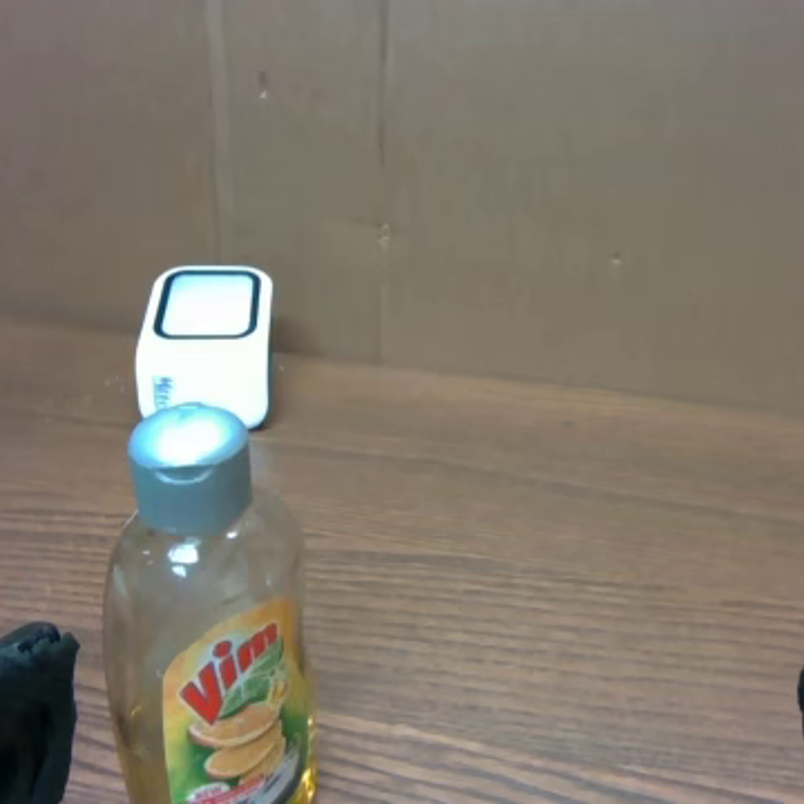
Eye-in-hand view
the bottle at (206, 668) distance from fingertips (inches): 5.4
